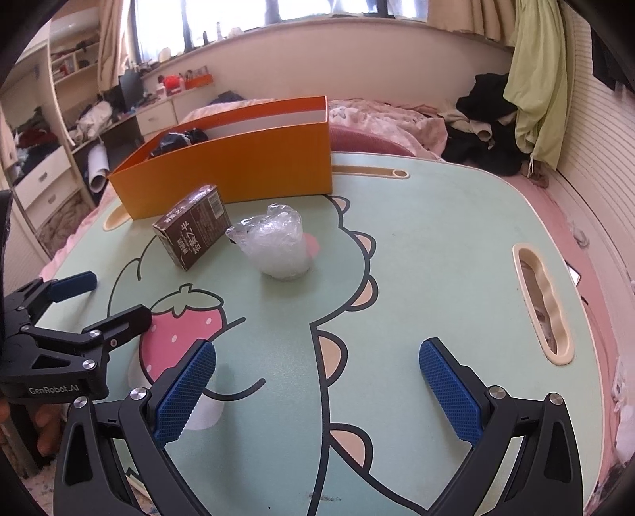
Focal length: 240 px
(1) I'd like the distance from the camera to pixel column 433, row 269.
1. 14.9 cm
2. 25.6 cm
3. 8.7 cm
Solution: 1. 14.9 cm
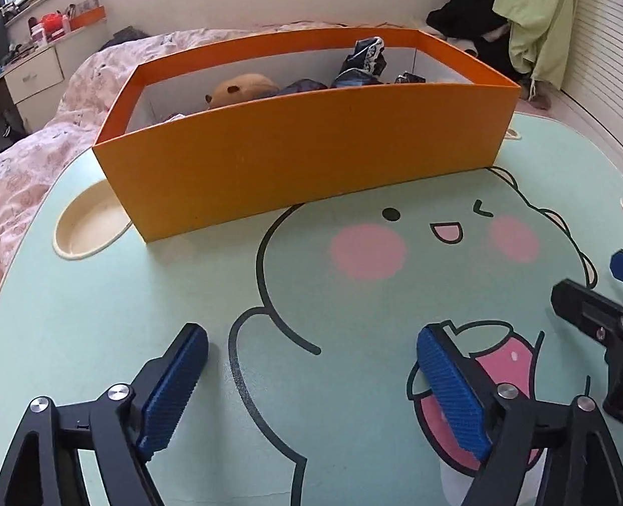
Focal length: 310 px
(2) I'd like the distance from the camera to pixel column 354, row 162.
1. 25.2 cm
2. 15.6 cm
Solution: 2. 15.6 cm
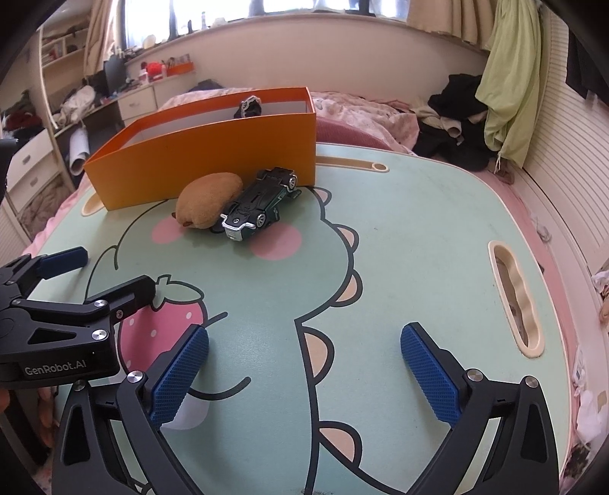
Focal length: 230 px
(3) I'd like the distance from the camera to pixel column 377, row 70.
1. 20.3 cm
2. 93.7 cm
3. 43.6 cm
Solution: 2. 93.7 cm
